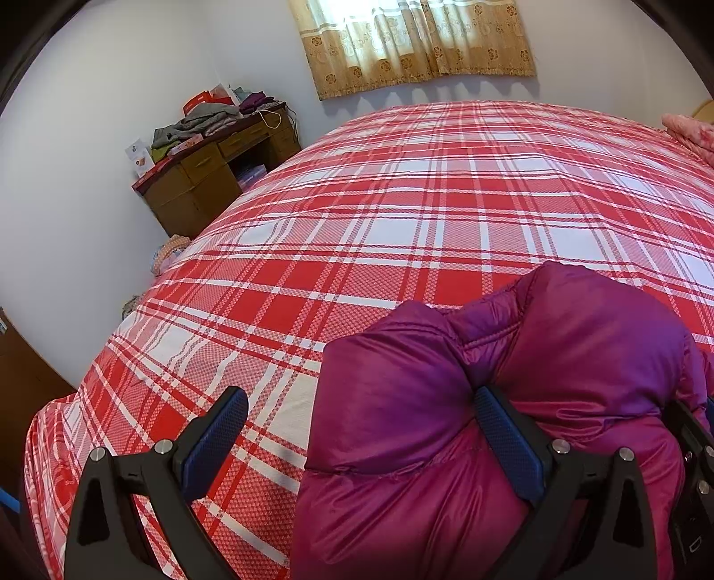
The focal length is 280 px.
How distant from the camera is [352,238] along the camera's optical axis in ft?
0.769

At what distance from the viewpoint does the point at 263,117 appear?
1475 mm

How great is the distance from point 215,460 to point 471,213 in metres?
0.246

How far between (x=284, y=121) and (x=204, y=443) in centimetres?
219.1

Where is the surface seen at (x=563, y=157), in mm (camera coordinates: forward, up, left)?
(263, 213, -288)

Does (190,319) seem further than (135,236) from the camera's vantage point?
No

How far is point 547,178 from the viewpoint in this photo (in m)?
0.231

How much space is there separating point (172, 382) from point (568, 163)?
1.626 feet

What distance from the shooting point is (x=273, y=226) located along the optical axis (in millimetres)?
296

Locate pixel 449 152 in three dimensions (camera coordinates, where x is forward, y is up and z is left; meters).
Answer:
(0.339, 0.226, -0.131)

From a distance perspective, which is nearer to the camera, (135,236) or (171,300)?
(171,300)

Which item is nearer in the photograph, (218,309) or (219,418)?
(219,418)

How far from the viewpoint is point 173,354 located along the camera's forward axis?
192mm

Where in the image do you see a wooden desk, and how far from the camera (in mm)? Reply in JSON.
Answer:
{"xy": [210, 179], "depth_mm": 1227}

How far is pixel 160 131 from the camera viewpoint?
117.9 cm

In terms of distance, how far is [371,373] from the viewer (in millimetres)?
94

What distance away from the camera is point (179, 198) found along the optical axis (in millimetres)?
1194

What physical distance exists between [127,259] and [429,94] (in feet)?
7.258
